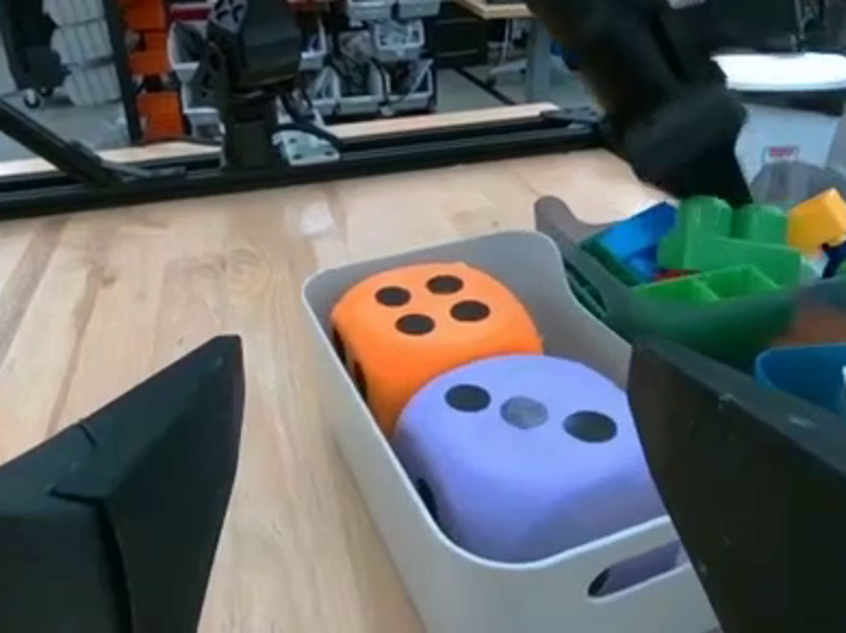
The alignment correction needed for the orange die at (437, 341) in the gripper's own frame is 1.5 centimeters right and 8.3 centimeters down.
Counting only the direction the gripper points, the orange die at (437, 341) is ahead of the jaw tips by 16.3 centimeters.
